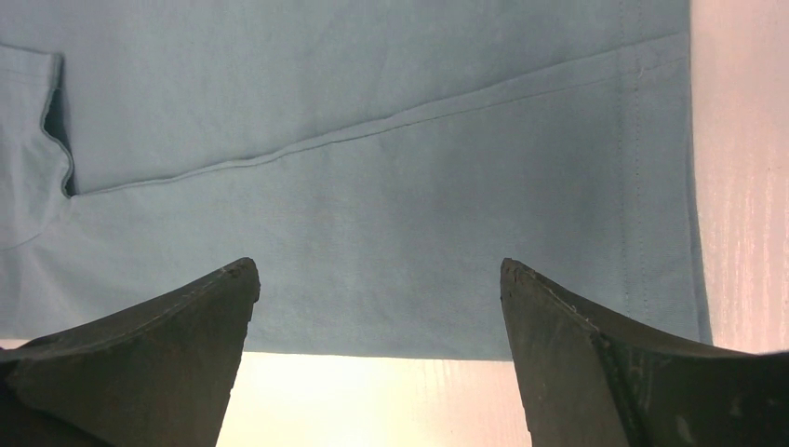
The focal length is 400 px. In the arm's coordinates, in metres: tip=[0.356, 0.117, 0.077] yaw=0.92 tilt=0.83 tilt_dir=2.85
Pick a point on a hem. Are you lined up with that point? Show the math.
Hem: at (662, 205)
Spot straight below the gripper: (423, 243)
Gap right in the picture ~ 0.104 m
Gap up in the picture ~ 0.022 m
Picture right, in the arm's axes = (cos(yaw), sin(yaw)) = (cos(0.92), sin(0.92)) = (0.606, 0.796)
Picture up, in the arm's axes = (-sin(yaw), cos(yaw)) = (-0.796, 0.606)
Move = gap right * picture right + gap up * picture up = 0.104 * (0.606, 0.796) + 0.022 * (-0.796, 0.606) = (0.046, 0.096) m
Goal = tip + move = (0.356, 0.117) + (0.046, 0.096) = (0.402, 0.213) m
Length of the move = sqrt(0.046**2 + 0.096**2) = 0.106 m
Lined up (within 0.02 m)? 0.106 >= 0.02, so no
